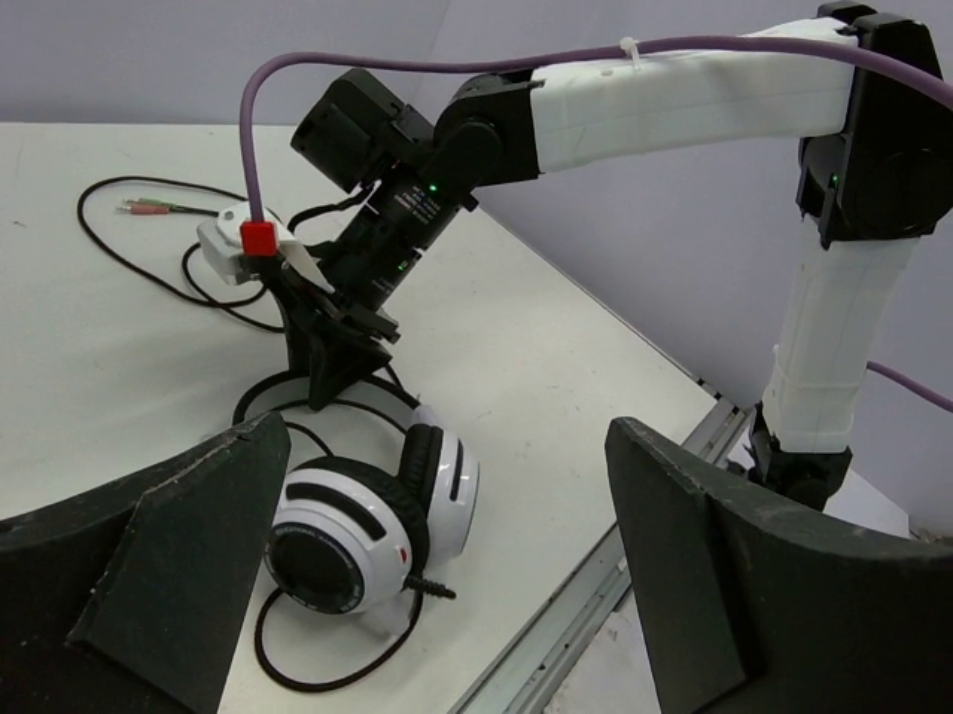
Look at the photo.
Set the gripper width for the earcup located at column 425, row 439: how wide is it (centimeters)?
2.5 cm

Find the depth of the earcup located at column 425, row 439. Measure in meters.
0.385 m

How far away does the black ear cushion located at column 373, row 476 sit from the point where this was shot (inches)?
13.4 in

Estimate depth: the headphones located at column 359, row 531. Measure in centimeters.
32.0 cm

